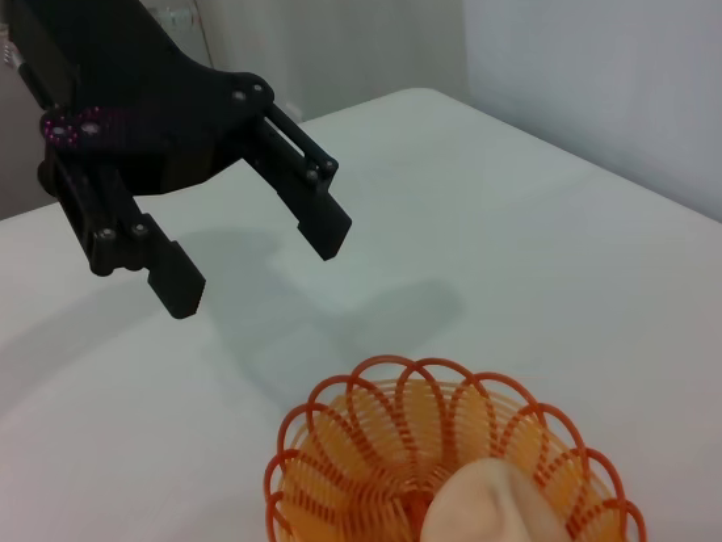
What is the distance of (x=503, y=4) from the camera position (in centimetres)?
69.7

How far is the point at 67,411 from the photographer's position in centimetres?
44.3

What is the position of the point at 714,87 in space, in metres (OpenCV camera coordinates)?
(0.229, -0.119, 0.522)

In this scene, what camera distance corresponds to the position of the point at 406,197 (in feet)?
1.983

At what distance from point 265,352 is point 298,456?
0.125m

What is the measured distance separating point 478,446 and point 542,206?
0.825 feet

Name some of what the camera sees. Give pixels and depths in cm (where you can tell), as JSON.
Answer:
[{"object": "basket", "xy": [324, 486], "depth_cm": 35.6}, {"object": "pastry", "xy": [500, 530]}]

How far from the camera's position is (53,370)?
0.475 m

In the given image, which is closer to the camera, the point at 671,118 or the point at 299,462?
the point at 299,462

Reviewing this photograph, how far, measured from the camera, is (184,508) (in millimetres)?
376

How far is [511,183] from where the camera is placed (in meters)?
0.606

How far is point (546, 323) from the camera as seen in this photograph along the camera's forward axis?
46.1 cm

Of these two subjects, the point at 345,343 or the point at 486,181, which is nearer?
the point at 345,343

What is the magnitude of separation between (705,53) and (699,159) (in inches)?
2.94

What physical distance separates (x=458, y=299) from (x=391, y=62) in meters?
0.535

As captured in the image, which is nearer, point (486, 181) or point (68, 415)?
point (68, 415)

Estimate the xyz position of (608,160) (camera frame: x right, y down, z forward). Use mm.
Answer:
(198, -88, 640)

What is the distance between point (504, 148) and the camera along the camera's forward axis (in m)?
0.655
